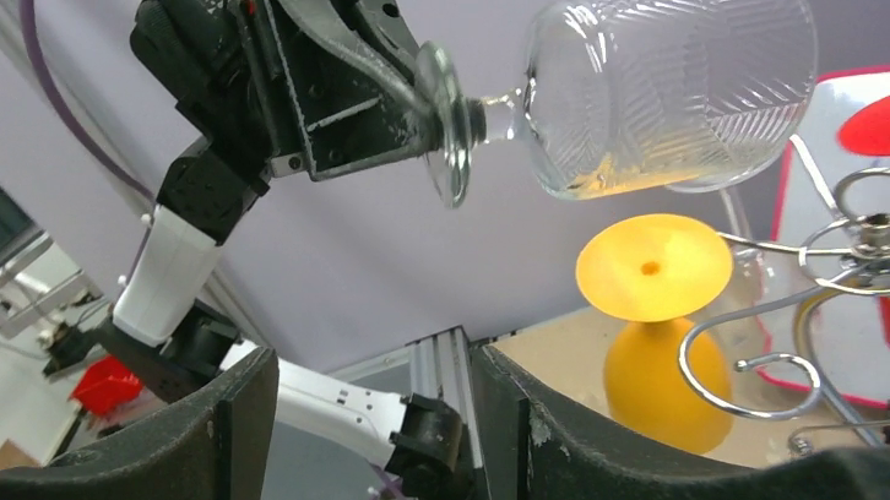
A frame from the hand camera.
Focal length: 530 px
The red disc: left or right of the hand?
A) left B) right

B

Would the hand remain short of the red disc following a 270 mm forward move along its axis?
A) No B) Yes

A

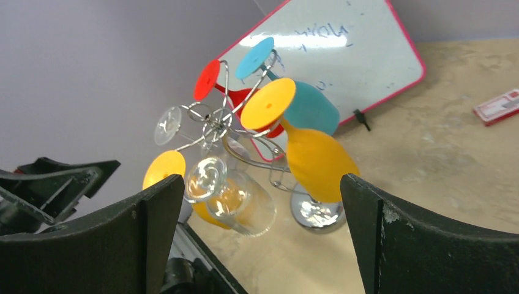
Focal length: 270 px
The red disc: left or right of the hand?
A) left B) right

A

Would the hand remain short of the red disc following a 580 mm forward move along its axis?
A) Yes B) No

B

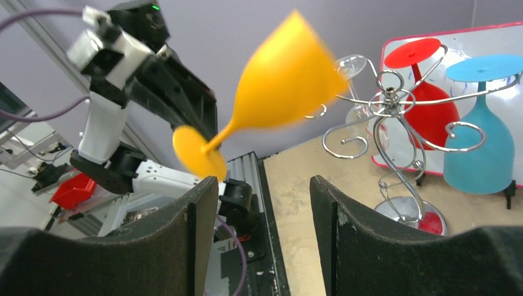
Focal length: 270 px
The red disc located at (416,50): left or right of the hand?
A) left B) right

B

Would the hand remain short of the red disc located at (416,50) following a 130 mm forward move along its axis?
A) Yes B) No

A

